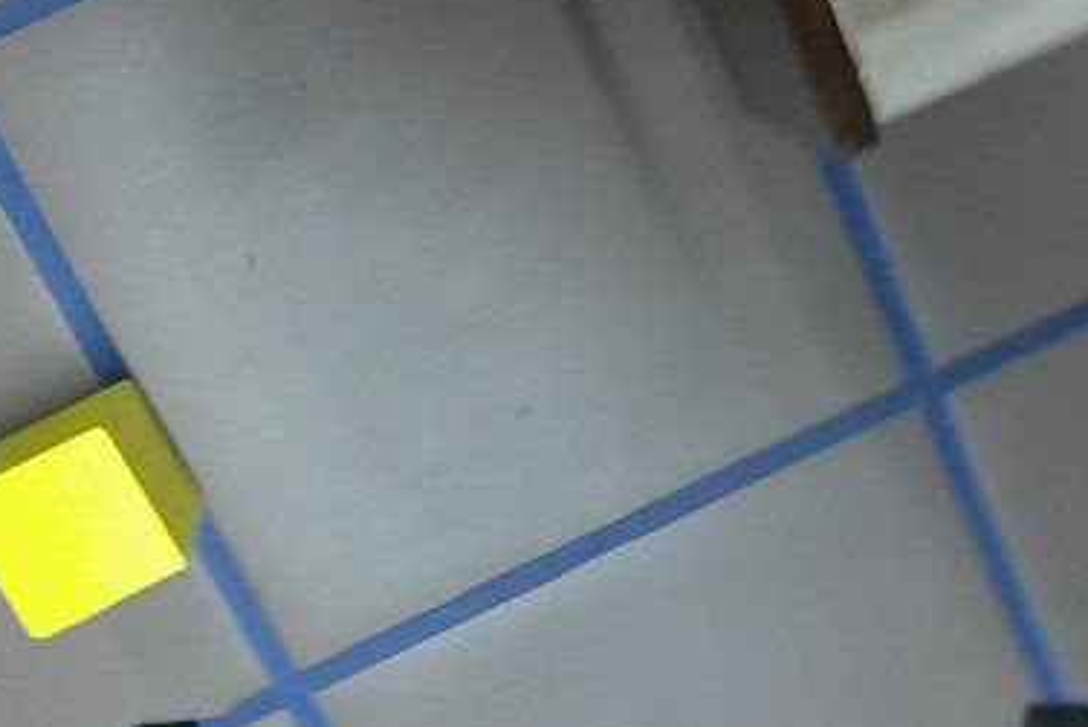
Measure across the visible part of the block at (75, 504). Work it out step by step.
Real size ≈ 6.1 cm
Edges: (33, 423), (124, 598)
Size in pixels = √((124 - 33)² + (598 - 423)²) = 197 px
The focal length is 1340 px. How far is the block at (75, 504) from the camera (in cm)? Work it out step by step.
Distance from the camera = focal length × real size / size in pixels = 1340 × 6.1 / 197 = 41.5 cm
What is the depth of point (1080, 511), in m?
0.48
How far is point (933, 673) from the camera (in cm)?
48.4
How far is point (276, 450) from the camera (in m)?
0.44
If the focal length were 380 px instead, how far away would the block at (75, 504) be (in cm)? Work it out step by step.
Distance from the camera = focal length × real size / size in pixels = 380 × 6.1 / 197 = 11.8 cm
